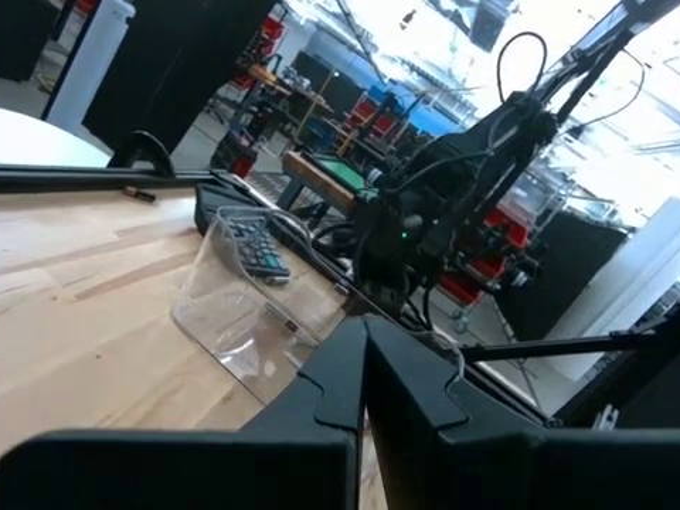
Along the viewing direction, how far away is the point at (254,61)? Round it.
190 inches
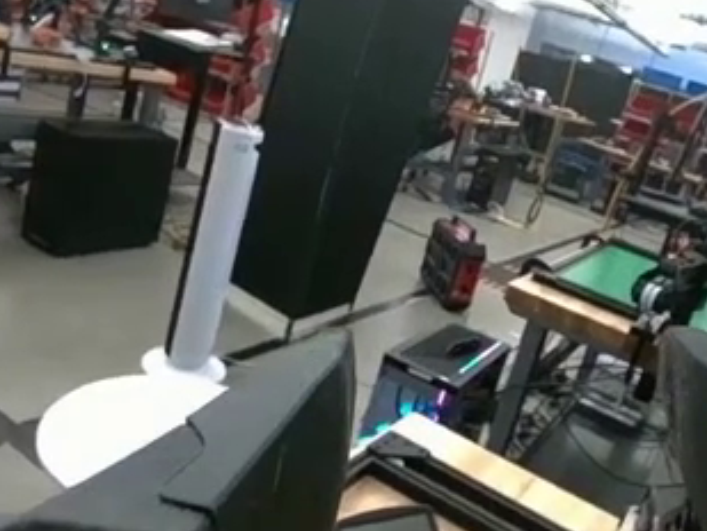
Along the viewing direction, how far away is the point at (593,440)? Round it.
97 inches
